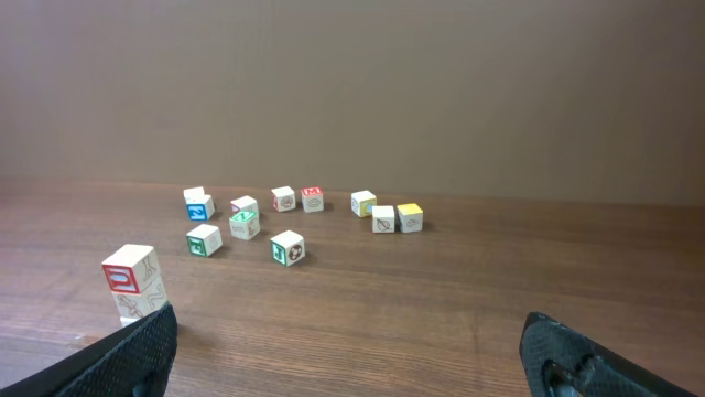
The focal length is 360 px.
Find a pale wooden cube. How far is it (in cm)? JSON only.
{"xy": [288, 242], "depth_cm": 44.3}
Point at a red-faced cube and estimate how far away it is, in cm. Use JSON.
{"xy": [130, 266], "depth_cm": 29.5}
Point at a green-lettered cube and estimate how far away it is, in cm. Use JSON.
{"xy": [243, 221], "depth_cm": 49.4}
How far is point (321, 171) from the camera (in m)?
0.647
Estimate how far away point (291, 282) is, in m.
0.414
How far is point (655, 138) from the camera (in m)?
0.537
